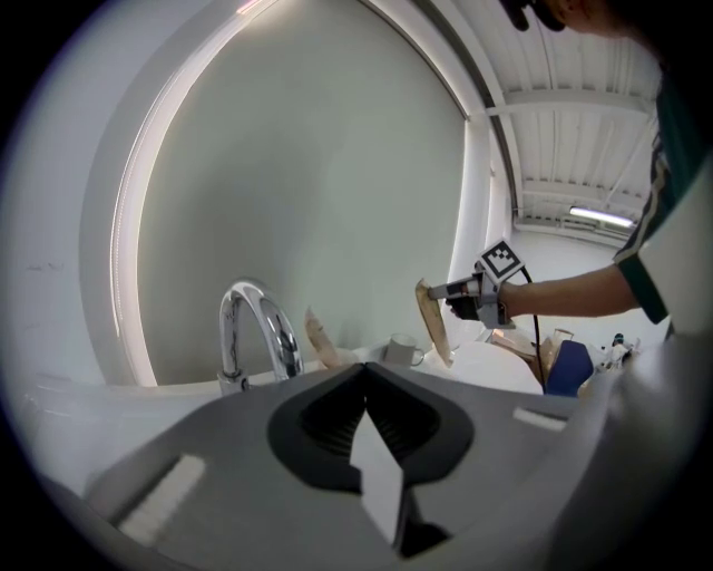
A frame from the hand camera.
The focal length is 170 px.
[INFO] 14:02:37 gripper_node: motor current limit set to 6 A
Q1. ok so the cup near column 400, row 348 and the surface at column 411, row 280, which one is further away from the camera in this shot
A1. The surface at column 411, row 280

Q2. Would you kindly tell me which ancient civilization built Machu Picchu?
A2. The Inca civilization

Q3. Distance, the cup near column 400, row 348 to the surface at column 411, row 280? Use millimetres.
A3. 422 mm

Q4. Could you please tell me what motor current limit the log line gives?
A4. The motor current limit is 6 A.

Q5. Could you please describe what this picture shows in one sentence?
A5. A fisheye view from a gripper shows a sink area with a curved chrome faucet, a mug and a person's arm holding another gripping device with a black-and-white marker on it, in front of a large grey-green panel.

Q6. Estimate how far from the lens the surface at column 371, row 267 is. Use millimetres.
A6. 605 mm

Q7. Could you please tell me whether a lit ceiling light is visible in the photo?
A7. Yes, a lit ceiling light is visible.

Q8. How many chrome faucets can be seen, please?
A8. There is one chrome faucet.

